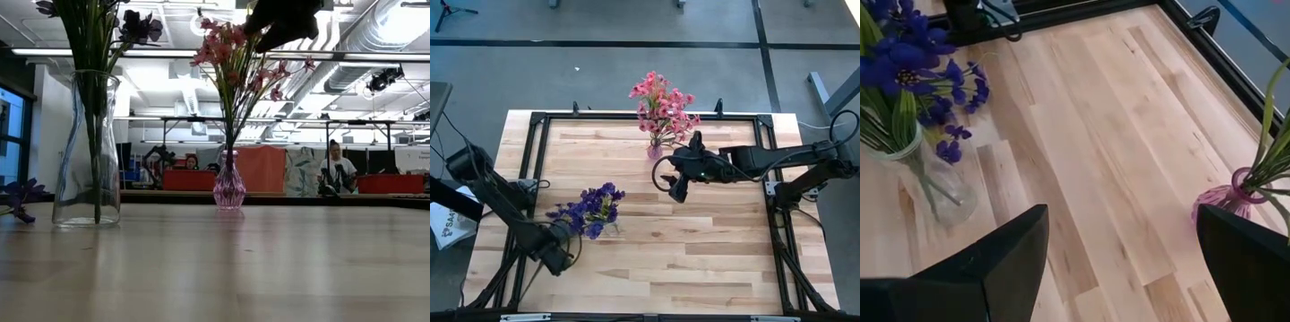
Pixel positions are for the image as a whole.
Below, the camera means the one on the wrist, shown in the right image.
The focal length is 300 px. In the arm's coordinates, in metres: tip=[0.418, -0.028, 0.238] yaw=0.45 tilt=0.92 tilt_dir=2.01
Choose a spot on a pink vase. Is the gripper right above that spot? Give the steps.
Pink vase: at (1231, 197)
Going straight down, the gripper lands at: (1104, 305)
Error right in the picture ~ 0.123 m
Error up in the picture ~ 0.087 m
Picture right, in the arm's axes = (cos(yaw), sin(yaw)) = (cos(0.45), sin(0.45)) = (0.900, 0.435)
Picture up, in the arm's axes = (-sin(yaw), cos(yaw)) = (-0.435, 0.900)
Move = error right * picture right + error up * picture up = 0.123 * (0.900, 0.435) + 0.087 * (-0.435, 0.900) = (0.073, 0.132) m
New position = tip + move = (0.418, -0.028) + (0.073, 0.132) = (0.491, 0.104) m
Distance to move = sqrt(0.073**2 + 0.132**2) = 0.151 m
Lined up (within 0.02 m)? 0.151 >= 0.02, so no
